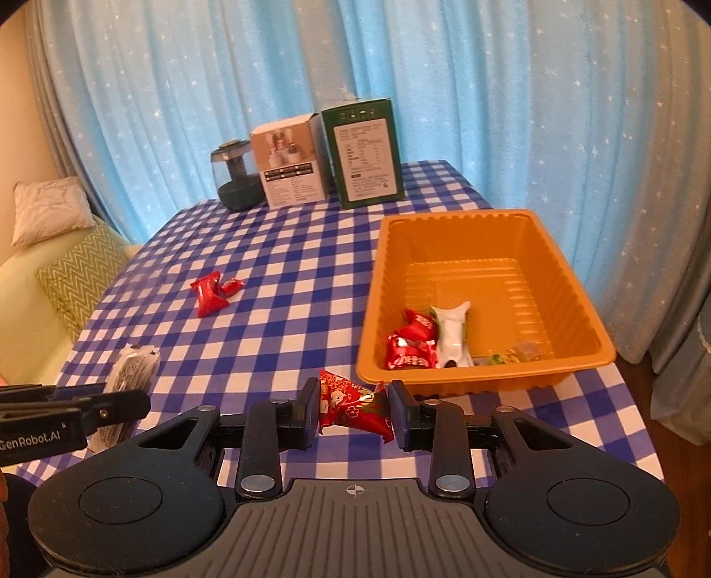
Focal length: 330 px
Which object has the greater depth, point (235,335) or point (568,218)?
It's point (568,218).
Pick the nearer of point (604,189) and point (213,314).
Point (213,314) is closer.
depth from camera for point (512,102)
Approximately 0.67 metres.
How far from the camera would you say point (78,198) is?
Maybe 1.09 metres.
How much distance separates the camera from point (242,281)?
Somewhere near 0.49 metres.
